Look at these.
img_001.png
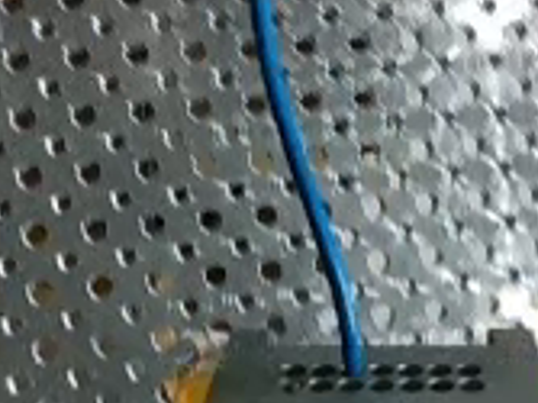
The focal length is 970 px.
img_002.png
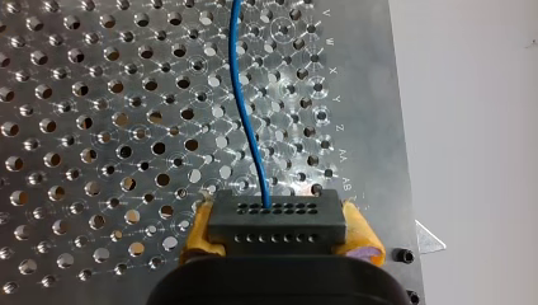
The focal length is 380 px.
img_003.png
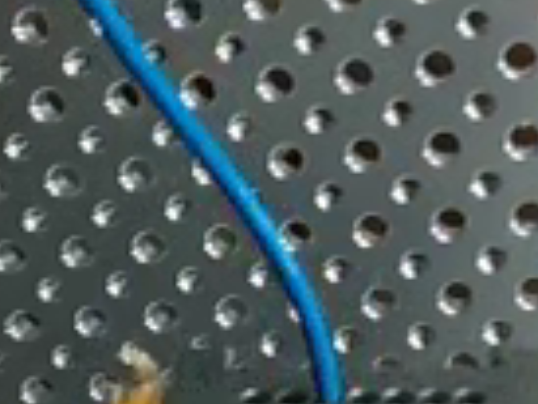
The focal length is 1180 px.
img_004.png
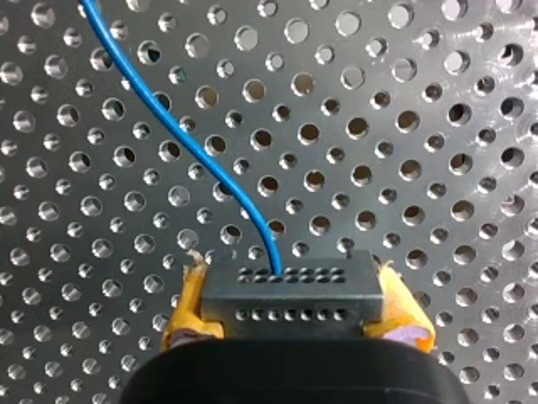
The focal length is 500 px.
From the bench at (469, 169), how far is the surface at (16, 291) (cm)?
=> 21 cm.
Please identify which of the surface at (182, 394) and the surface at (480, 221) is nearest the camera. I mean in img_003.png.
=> The surface at (182, 394).
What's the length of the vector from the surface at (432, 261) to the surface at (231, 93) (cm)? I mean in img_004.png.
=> 11 cm.
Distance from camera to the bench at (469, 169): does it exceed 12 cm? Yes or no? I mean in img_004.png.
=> Yes.
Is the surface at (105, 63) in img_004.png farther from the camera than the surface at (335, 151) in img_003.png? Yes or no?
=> No.
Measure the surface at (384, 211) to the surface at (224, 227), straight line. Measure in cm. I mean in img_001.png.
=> 6 cm.
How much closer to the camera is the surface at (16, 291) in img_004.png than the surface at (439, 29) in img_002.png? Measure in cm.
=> 6 cm.
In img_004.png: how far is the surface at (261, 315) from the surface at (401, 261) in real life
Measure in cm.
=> 12 cm.
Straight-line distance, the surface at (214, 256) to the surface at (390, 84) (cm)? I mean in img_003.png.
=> 7 cm.
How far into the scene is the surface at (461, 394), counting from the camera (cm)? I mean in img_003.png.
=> 13 cm.
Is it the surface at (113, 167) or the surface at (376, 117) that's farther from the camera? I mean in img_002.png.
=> The surface at (376, 117).
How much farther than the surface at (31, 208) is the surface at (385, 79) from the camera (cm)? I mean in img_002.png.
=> 5 cm.
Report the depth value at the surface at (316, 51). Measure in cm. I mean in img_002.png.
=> 26 cm.
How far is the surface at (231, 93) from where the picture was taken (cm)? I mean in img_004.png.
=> 21 cm.
